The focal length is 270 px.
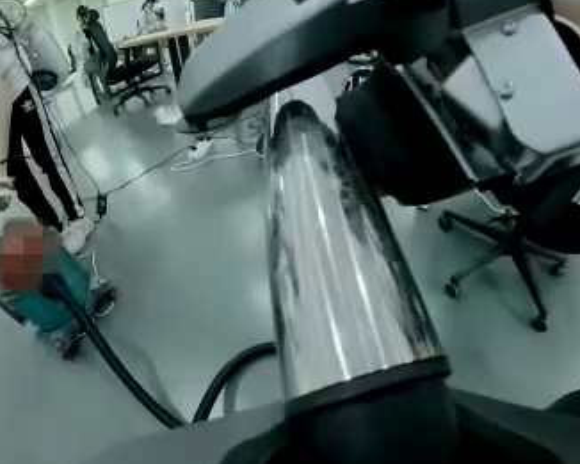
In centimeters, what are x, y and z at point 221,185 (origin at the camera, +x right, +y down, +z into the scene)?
(-39.0, -26.0, 159.7)

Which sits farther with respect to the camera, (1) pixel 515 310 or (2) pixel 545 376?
(1) pixel 515 310

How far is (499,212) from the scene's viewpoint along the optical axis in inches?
47.69

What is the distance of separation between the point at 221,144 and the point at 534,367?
2.19m

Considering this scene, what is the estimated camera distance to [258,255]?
119.9cm

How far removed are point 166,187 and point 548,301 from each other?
2114 mm

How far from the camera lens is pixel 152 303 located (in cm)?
110.6

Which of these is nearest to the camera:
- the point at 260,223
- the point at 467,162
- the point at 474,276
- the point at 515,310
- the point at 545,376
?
the point at 467,162

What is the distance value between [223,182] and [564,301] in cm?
188.4

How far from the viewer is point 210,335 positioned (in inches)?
38.07

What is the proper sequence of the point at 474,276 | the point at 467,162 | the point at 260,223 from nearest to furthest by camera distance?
1. the point at 467,162
2. the point at 474,276
3. the point at 260,223

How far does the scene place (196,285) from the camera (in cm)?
113.5

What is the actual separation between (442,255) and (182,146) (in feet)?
6.23

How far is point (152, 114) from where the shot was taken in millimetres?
2677

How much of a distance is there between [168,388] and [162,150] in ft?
5.58

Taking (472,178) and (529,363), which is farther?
(529,363)

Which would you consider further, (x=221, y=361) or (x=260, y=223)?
(x=260, y=223)

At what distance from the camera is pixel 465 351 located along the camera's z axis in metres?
0.73

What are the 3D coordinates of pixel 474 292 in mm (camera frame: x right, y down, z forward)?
(722, 242, 885)

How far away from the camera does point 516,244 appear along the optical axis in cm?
82.1

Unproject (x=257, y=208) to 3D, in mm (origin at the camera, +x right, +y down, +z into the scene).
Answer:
(-166, -116, 1417)

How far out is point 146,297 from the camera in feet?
3.70

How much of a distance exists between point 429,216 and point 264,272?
2.766 feet
